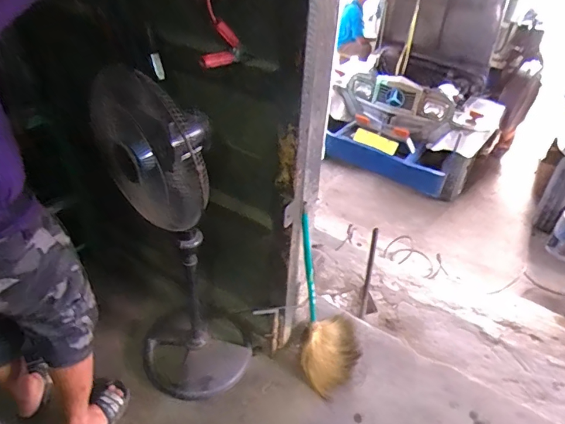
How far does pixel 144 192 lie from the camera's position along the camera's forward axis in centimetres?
111.5

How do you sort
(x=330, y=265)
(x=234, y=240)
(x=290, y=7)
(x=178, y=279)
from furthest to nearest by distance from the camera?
1. (x=330, y=265)
2. (x=178, y=279)
3. (x=234, y=240)
4. (x=290, y=7)

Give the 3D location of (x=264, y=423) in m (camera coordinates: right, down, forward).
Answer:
(-0.063, 0.740, 1.536)

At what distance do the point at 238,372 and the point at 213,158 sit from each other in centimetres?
80.3

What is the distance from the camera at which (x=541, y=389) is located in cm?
201.2

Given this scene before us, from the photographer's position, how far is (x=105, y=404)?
1493mm

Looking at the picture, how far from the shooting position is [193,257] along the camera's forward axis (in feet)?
4.70

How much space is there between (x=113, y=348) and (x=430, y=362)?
1.24 meters

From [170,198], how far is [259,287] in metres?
0.72

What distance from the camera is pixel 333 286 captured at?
244.2 cm

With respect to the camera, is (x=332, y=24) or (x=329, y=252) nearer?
(x=332, y=24)

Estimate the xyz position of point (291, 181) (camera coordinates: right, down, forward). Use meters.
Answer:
(0.026, -0.085, 1.240)

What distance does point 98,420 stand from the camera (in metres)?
1.46

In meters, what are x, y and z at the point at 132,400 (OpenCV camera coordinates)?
(-0.531, 0.667, 1.557)

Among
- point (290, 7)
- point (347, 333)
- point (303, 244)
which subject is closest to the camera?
point (290, 7)

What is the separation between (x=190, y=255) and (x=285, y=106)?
57.0cm

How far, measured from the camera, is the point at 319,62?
107.4 cm

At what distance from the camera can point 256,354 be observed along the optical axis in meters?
1.75

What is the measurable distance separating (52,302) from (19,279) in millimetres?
175

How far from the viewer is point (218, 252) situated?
169.3 centimetres

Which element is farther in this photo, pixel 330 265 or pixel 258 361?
pixel 330 265

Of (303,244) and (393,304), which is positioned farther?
(393,304)

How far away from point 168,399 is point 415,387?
92.8cm
